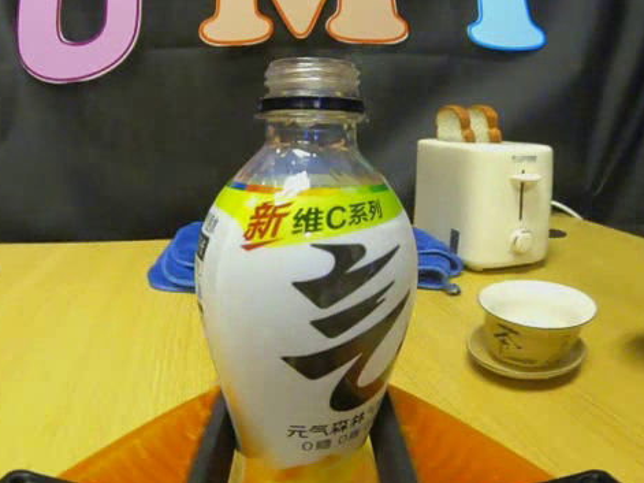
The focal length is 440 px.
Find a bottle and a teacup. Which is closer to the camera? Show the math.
Bottle: pixel (304, 272), depth ~ 8.8 cm
Teacup: pixel (535, 309), depth ~ 28.4 cm
Comparison: 8.8 < 28.4
Answer: bottle
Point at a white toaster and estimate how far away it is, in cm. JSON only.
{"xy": [480, 211], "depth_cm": 46.5}
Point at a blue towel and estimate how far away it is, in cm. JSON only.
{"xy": [438, 262], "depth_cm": 48.3}
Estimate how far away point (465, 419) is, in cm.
22.1
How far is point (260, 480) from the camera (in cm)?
11.2
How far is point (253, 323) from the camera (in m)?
0.092
